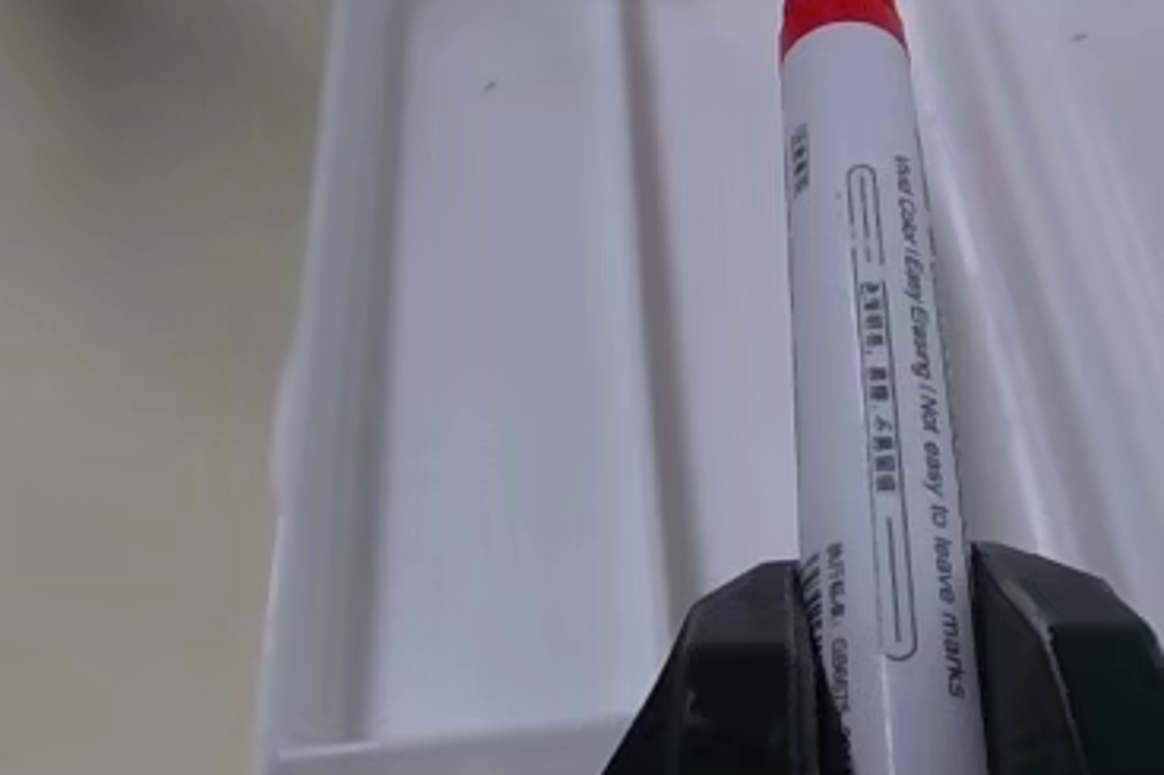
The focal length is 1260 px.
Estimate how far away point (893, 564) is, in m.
0.090
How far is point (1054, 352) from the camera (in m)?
0.148
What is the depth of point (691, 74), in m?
0.180
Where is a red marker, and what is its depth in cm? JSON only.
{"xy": [868, 501], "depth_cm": 9.3}
